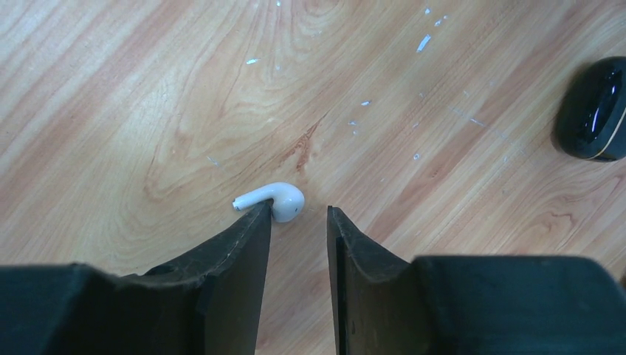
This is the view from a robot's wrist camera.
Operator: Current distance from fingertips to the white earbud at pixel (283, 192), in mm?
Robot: 12 mm
